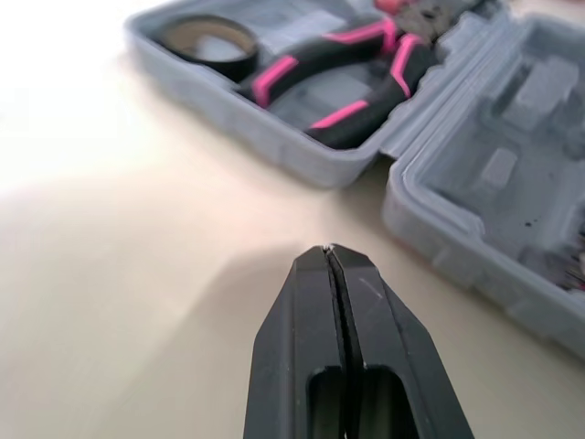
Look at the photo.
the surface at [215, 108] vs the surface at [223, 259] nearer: The surface at [223, 259].
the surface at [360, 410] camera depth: 61mm.
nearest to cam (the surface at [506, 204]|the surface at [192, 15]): The surface at [506, 204].
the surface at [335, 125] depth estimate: 126mm.
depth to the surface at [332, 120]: 126mm.
